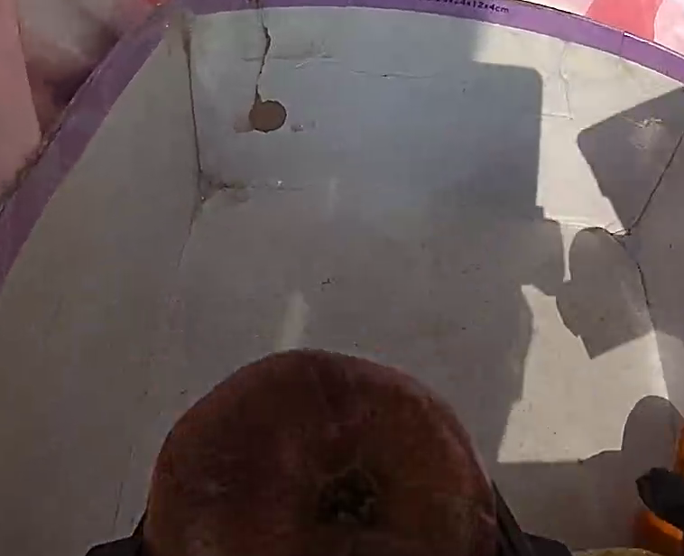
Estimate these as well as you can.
Euclidean the spot at column 646, row 372–the spot at column 243, row 498 (cm): 23
further back: the spot at column 244, row 504 or the spot at column 646, row 372: spot at column 646, row 372
the spot at column 535, row 388 z-depth (cm): 23
